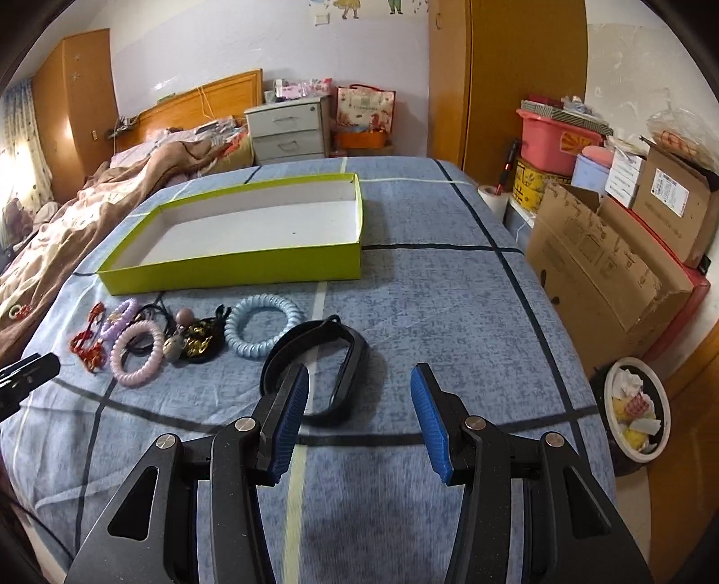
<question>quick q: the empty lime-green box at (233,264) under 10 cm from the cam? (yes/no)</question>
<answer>no</answer>
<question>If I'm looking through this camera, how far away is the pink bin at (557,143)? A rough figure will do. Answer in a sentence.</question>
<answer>Measured from the camera, the pink bin at (557,143) is 64 cm away.</answer>
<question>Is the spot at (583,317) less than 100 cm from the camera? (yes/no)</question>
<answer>yes</answer>
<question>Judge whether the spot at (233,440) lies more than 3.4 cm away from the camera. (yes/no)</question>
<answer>yes</answer>
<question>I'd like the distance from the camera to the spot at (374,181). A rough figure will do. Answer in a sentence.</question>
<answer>The depth of the spot at (374,181) is 35 cm.</answer>
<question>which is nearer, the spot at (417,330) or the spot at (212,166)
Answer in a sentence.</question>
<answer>Of the spot at (212,166) and the spot at (417,330), the one nearer the lens is the spot at (417,330).</answer>
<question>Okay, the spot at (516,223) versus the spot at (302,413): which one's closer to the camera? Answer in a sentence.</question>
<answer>Looking at the spot at (516,223) and the spot at (302,413), what sits nearer the lens is the spot at (302,413).</answer>
